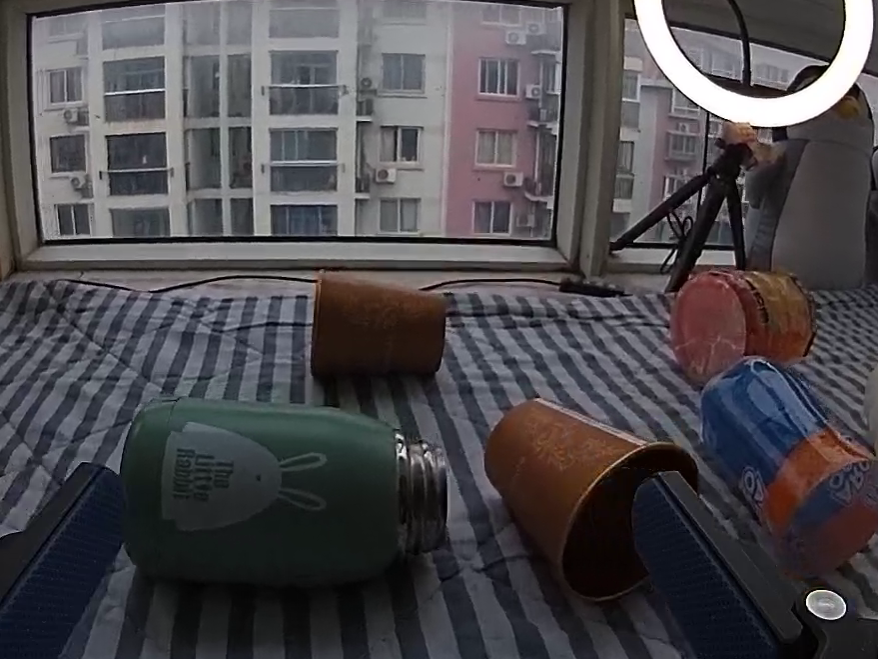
Input: If a robot mixed up left and right and fetched what it thought was the left one of the brown cup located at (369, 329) and the green flask in this image, which would it bring, the green flask or the brown cup?
Output: the brown cup
Input: Sorting by position in the frame with the highest in the image listed first, which of the brown cup or the green flask comes first?
Output: the brown cup
Input: Exchanging the brown cup with the green flask, does the green flask travel toward the image's left or right side?
Output: right
Input: Pulled directly away from the camera, would the green flask lead the way ahead of the brown cup?
Output: no
Input: Suppose a haze effect is added that grows stronger toward the bottom of the picture; which of the green flask or the brown cup looks hazier?
Output: the green flask
